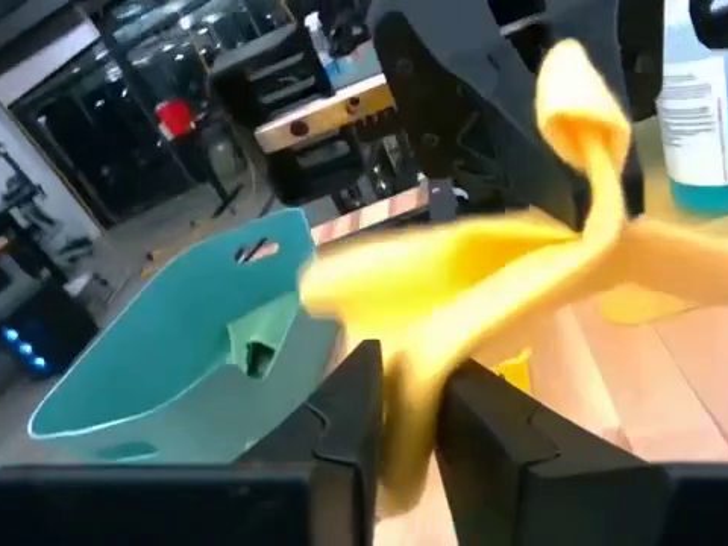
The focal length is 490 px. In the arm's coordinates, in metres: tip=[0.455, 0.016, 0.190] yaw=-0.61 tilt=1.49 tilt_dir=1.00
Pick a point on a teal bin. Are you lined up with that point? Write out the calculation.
Teal bin: pixel (193, 395)
Where the gripper would land if lowered straight down: below the picture
Error right in the picture: about -0.161 m
Error up in the picture: about 0.151 m
Picture right, in the arm's axes = (cos(yaw), sin(yaw)) = (cos(-0.61), sin(-0.61)) = (0.820, -0.573)
Picture up, in the arm's axes = (-sin(yaw), cos(yaw)) = (0.573, 0.820)
Move = error right * picture right + error up * picture up = -0.161 * (0.820, -0.573) + 0.151 * (0.573, 0.820) = (-0.045, 0.216) m
Target = tip + move = (0.455, 0.016) + (-0.045, 0.216) = (0.410, 0.232) m
Length of the move = sqrt((-0.045)^2 + 0.216^2) = 0.221 m
Lined up (within 0.02 m)? 0.221 >= 0.02, so no
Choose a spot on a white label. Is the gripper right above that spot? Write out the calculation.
White label: pixel (690, 103)
Where the gripper would land if lowered straight down: below the picture
Error right in the picture: about 0.214 m
Error up in the picture: about 0.277 m
Picture right, in the arm's axes = (cos(yaw), sin(yaw)) = (cos(-0.61), sin(-0.61)) = (0.820, -0.573)
Picture up, in the arm's axes = (-sin(yaw), cos(yaw)) = (0.573, 0.820)
Move = error right * picture right + error up * picture up = 0.214 * (0.820, -0.573) + 0.277 * (0.573, 0.820) = (0.334, 0.105) m
Target = tip + move = (0.455, 0.016) + (0.334, 0.105) = (0.789, 0.121) m
Length of the move = sqrt(0.334^2 + 0.105^2) = 0.350 m
Lined up (within 0.02 m)? 0.350 >= 0.02, so no
